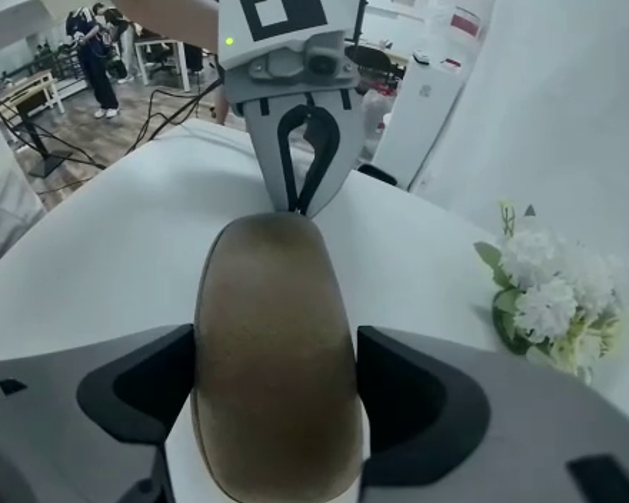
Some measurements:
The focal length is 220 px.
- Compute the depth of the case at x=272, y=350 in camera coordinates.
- 9 centimetres from the camera.
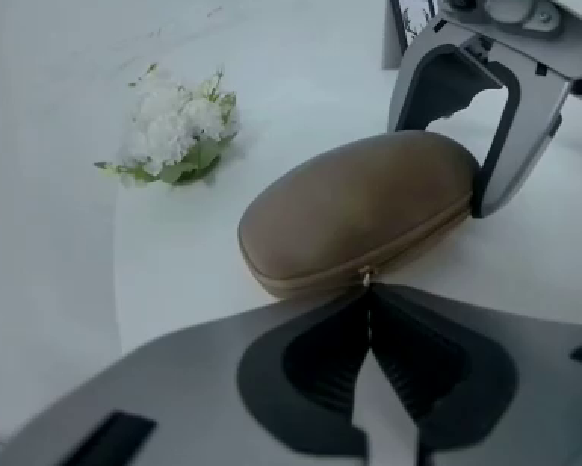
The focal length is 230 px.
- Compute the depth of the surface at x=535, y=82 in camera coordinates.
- 5 centimetres from the camera.
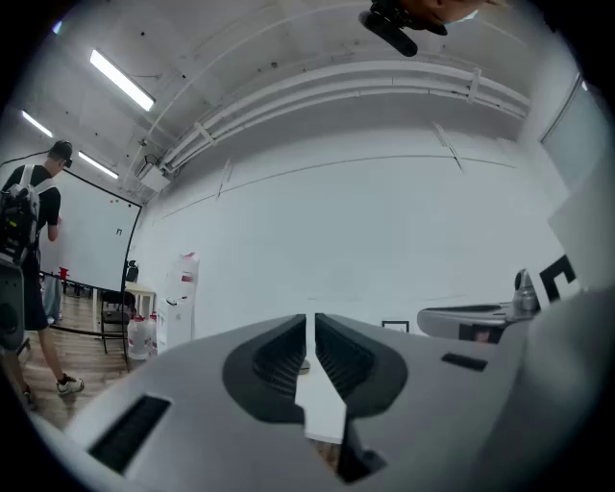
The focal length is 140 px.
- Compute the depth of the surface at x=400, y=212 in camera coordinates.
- 86 centimetres from the camera.
